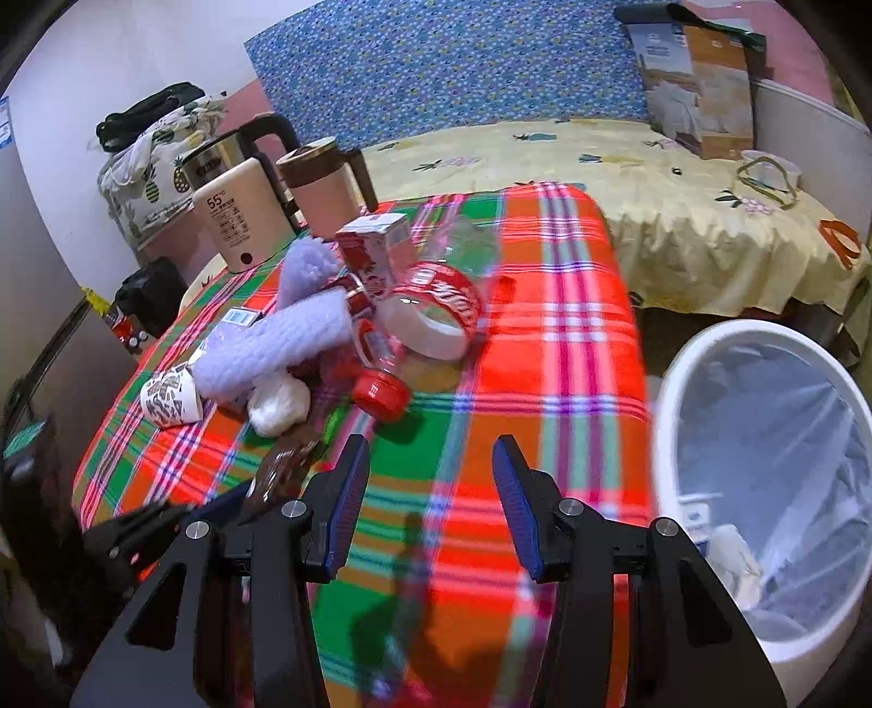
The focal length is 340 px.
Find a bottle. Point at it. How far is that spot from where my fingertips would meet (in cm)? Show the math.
Where the fingertips would meet: at (428, 454), depth ≈ 12.9 cm
Bottle: at (434, 311), depth ≈ 18.8 cm
Ahead = object depth − fingertip depth = 18.8 − 12.9 = 5.9 cm
Right of the fingertips ≈ 0.4 cm
Down from the fingertips ≈ -6.5 cm
Distance = √(ahead² + right² + down²) = √(5.9² + 0.4² + (-6.5)²) = 8.8 cm
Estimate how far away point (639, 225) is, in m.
0.440
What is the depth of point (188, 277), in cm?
103.3
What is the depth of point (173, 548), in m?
0.056
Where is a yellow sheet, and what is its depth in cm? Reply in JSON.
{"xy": [688, 251], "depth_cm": 42.9}
